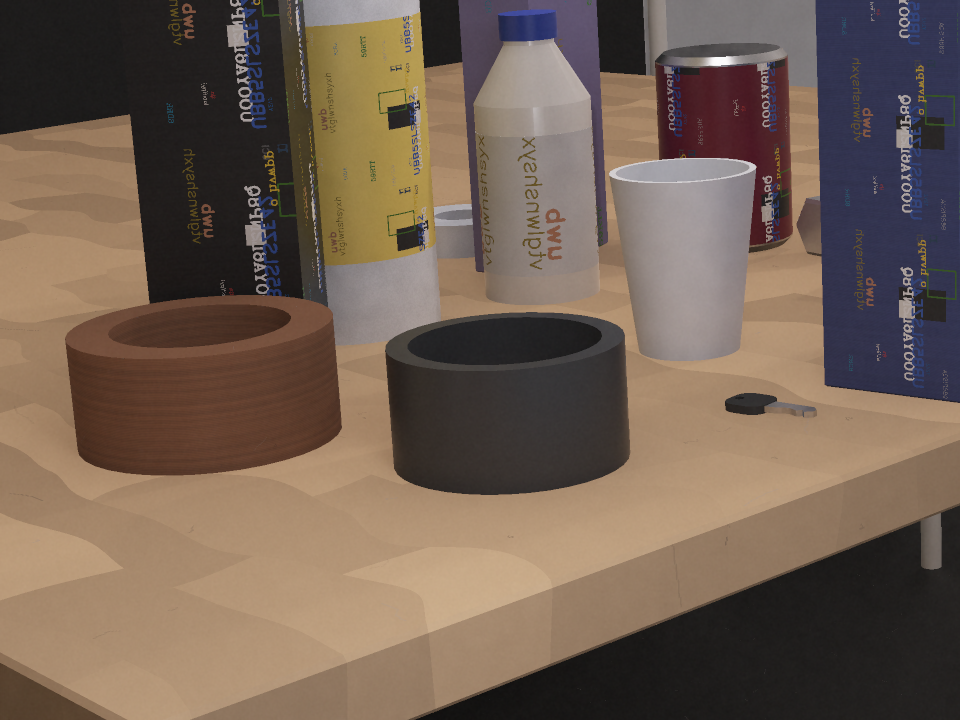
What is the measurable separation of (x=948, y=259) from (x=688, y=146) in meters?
0.335

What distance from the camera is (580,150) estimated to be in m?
1.101

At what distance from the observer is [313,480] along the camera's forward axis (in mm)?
839

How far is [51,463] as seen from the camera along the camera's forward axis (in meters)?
0.885

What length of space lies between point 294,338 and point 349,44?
207 mm

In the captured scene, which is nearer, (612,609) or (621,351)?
(612,609)

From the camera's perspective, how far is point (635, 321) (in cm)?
99.5

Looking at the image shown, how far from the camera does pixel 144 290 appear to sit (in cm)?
120.8

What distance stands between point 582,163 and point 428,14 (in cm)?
316.3

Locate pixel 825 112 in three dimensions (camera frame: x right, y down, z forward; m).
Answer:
(0.143, -0.103, 0.893)

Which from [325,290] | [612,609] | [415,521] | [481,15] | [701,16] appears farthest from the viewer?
[701,16]

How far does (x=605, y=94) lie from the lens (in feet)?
6.218

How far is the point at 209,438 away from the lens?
0.853 meters

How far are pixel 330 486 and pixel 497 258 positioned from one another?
1.014 feet

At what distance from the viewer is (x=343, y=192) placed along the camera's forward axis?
3.389ft

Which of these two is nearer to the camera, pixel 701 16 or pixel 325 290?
pixel 325 290

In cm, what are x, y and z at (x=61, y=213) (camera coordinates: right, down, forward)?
(-28.6, -10.0, 147.2)
